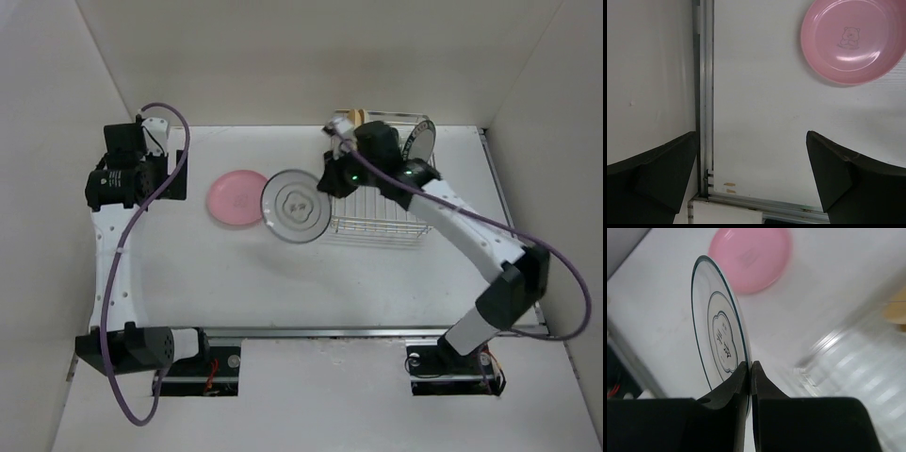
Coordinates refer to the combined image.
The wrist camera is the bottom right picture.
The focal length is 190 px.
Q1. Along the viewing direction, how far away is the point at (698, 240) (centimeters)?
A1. about 47.4cm

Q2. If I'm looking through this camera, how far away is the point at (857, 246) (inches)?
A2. about 14.8in

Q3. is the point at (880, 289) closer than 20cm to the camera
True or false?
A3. false

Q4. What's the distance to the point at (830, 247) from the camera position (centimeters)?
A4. about 39.0cm

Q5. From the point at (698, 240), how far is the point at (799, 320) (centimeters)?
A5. about 33.6cm

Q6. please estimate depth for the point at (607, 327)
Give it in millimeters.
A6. about 518mm

